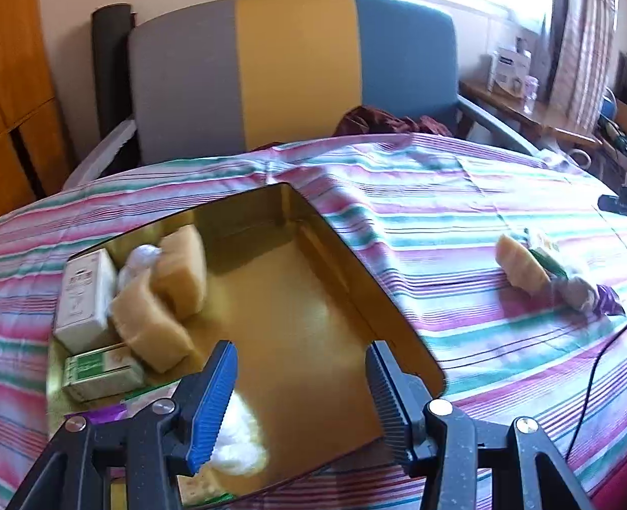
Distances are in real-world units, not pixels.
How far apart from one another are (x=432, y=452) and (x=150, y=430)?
7.2cm

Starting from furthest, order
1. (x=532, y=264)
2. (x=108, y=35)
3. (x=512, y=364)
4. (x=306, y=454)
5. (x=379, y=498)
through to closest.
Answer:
(x=108, y=35) > (x=532, y=264) > (x=512, y=364) > (x=306, y=454) > (x=379, y=498)

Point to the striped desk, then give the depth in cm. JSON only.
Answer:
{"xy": [408, 235], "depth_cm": 36.5}

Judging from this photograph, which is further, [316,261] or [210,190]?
[210,190]

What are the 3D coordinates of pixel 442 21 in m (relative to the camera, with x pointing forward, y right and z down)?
(0.786, 0.458, -0.817)

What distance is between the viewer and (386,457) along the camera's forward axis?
0.599 feet

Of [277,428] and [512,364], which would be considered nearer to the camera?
[277,428]

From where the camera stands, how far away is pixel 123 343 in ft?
0.71

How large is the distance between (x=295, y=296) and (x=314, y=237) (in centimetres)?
7.2

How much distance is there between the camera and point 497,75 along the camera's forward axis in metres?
0.97

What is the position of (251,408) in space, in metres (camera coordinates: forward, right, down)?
(0.215, -0.047, 0.118)

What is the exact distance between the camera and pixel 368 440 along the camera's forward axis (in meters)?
0.20

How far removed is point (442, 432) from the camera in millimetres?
66

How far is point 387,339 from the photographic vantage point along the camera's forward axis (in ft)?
0.78

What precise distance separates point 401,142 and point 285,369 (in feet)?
1.55

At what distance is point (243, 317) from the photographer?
0.28 metres

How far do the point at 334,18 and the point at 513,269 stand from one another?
2.985ft

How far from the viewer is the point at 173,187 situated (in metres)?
0.45

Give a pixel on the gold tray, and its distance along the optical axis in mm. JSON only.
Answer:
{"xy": [307, 315], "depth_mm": 277}
